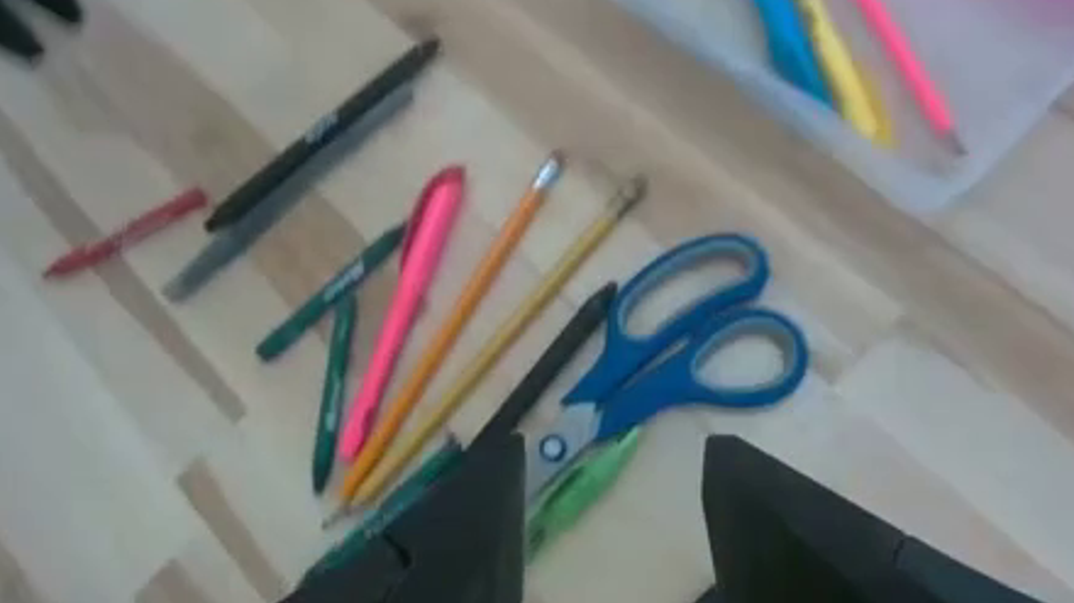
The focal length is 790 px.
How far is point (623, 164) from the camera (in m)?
0.356
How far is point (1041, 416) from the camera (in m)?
0.296
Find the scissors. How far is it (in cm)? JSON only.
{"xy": [640, 382], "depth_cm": 31.6}
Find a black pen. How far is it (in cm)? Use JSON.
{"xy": [401, 72], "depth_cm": 38.4}
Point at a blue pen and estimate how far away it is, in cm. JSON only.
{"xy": [796, 64], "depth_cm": 34.1}
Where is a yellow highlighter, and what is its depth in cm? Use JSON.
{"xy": [857, 96], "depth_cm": 33.2}
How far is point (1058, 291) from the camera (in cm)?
30.9
